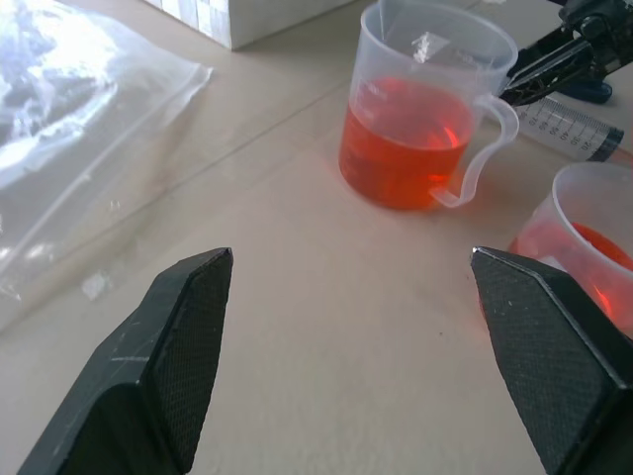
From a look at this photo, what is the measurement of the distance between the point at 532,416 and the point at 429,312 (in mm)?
141

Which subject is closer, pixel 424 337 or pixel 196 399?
pixel 196 399

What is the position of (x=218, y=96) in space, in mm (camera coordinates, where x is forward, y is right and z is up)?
(314, -82, 115)

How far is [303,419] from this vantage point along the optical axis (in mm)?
173

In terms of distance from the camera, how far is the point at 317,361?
0.190 metres

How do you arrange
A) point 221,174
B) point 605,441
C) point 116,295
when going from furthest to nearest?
point 221,174 > point 116,295 > point 605,441

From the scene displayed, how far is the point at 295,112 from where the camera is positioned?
1.030 feet

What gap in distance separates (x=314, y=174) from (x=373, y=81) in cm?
8.0

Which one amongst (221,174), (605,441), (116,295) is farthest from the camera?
(221,174)

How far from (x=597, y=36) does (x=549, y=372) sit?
0.276 m

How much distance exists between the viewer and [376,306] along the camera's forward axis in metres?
0.213

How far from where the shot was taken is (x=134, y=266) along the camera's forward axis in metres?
0.209

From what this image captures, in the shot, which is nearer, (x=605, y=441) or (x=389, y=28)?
(x=605, y=441)

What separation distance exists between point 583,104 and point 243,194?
325mm

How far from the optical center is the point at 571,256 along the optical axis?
0.583ft

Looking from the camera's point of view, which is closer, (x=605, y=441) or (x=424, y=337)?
(x=605, y=441)

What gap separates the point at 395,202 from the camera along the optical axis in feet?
0.842

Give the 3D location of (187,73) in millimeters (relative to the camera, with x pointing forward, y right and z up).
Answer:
(322, -110, 137)

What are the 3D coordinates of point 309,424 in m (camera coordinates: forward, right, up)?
(0.172, -0.005, -0.082)

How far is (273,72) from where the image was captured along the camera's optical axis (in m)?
0.349

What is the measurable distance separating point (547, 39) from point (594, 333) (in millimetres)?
292

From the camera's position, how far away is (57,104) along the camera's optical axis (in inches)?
10.19

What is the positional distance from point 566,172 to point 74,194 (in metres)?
0.271
